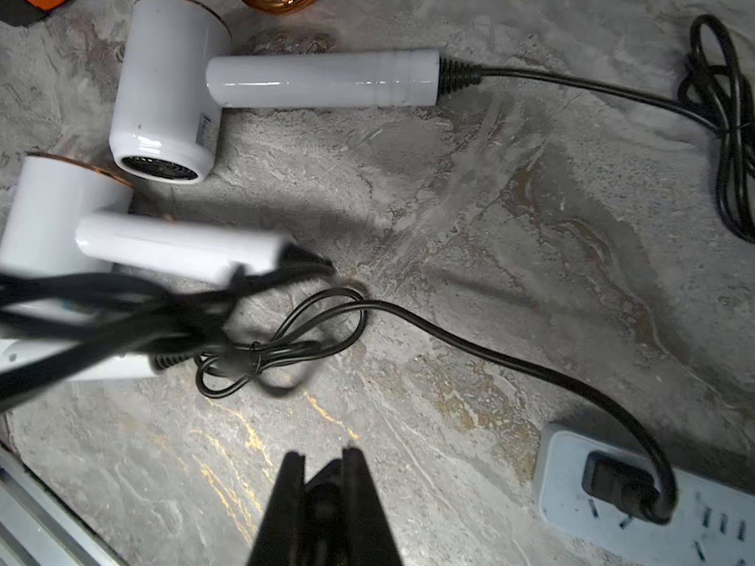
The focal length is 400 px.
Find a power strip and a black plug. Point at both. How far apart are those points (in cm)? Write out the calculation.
Power strip: pixel (745, 548), depth ≈ 17.8 cm
Black plug: pixel (617, 483), depth ≈ 18.2 cm
Offset in the image plane ≈ 5.9 cm
Depth offset = 18.2 − 17.8 = 0.4 cm
Straight-line distance = √(offset in the image plane² + depth offset²) = √(5.9² + 0.4²) = 5.9 cm
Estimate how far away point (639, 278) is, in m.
0.233
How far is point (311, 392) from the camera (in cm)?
27.2
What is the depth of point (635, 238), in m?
0.239
